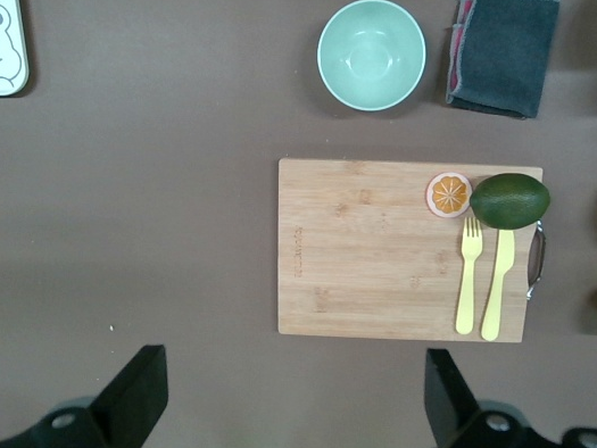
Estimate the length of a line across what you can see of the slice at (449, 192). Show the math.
Real size ≈ 5.7 cm
Endpoints: (449, 172), (449, 217)
Size in the image = 217 - 172 = 45 px
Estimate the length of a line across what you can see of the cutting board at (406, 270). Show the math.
Real size ≈ 23.5 cm
Endpoints: (404, 338), (410, 163)
Size in the image = √((410 - 404)² + (338 - 163)²) = 175 px
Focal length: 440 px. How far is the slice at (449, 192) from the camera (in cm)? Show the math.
Depth = focal length · real size / size in the image = 440 · 5.7 / 45 = 55.7 cm
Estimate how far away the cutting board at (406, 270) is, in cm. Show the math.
Depth = focal length · real size / size in the image = 440 · 23.5 / 175 = 59.1 cm
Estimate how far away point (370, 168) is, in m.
0.548
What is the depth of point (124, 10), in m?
0.538
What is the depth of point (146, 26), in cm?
54.0
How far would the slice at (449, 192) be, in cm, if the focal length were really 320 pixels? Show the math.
Depth = focal length · real size / size in the image = 320 · 5.7 / 45 = 40.5 cm
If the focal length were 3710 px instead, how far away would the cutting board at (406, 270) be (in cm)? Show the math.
Depth = focal length · real size / size in the image = 3710 · 23.5 / 175 = 498.2 cm
